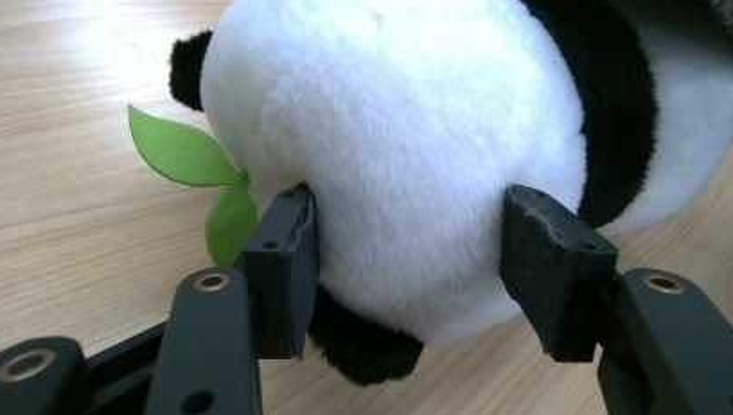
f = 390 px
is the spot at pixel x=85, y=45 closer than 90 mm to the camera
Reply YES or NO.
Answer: NO
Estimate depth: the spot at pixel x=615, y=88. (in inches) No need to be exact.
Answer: 5
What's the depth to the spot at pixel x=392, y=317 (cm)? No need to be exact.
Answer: 10
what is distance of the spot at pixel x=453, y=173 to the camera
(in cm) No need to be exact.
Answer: 9
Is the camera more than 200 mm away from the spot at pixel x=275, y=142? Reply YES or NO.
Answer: NO
